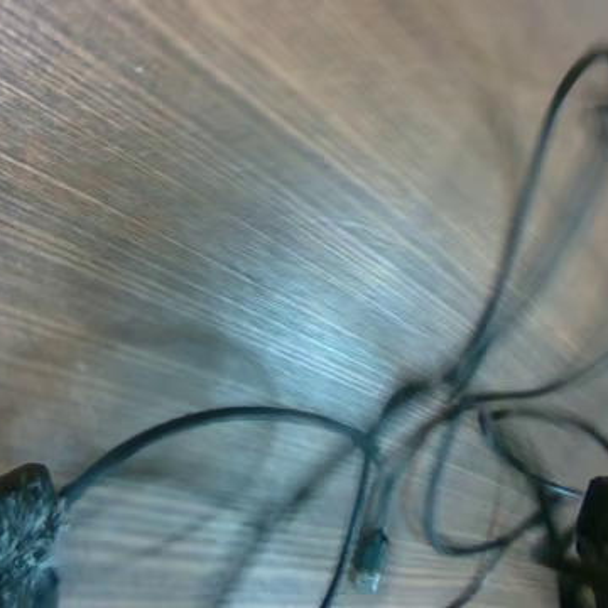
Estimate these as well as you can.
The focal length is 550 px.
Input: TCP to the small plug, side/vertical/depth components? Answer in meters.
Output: right by 0.023 metres, down by 0.156 metres and forward by 0.117 metres
